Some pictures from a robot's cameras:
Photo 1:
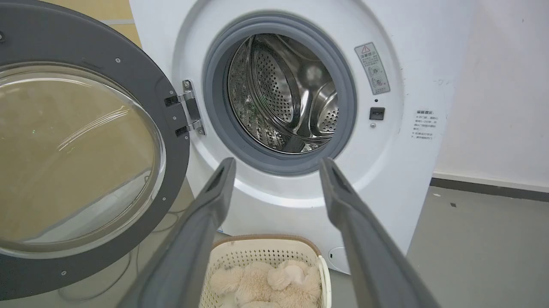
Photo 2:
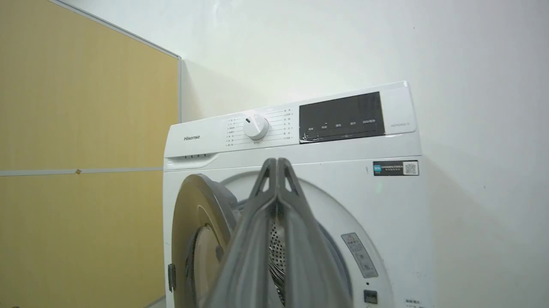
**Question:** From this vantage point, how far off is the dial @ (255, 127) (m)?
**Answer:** 0.458 metres

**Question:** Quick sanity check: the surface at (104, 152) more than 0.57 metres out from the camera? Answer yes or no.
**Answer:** yes

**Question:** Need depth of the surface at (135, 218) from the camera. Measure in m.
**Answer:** 0.985 metres

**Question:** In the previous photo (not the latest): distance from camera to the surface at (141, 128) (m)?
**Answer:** 0.416 metres

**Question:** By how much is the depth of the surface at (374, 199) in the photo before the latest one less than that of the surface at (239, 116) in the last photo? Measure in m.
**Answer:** 0.086 metres

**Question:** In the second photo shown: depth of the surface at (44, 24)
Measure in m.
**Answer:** 0.702 metres

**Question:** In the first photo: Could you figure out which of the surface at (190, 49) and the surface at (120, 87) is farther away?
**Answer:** the surface at (190, 49)

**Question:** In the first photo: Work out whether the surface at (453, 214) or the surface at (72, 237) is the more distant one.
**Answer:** the surface at (453, 214)

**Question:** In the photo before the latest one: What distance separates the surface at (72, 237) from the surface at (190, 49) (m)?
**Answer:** 0.420 metres

